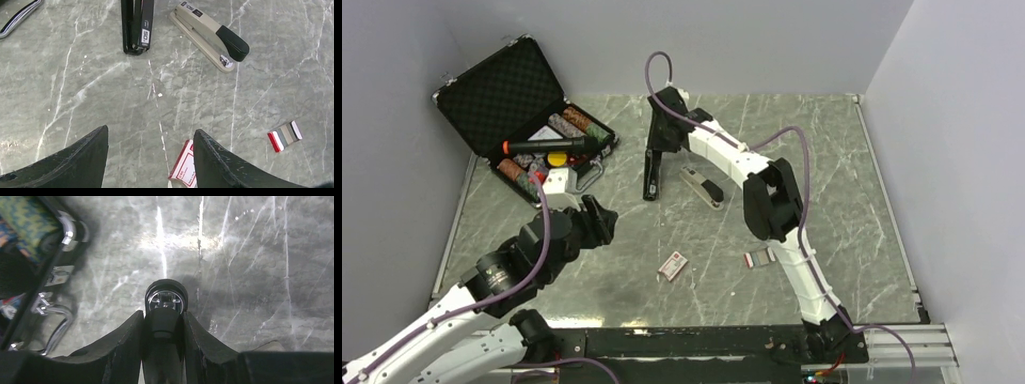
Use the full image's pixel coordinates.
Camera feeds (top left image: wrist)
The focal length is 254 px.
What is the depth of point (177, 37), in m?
0.451
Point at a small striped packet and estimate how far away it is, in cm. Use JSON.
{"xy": [285, 135], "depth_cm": 47.6}
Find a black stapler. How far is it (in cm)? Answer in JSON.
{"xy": [135, 11], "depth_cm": 37.6}
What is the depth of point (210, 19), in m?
0.429
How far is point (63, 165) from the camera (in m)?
0.089
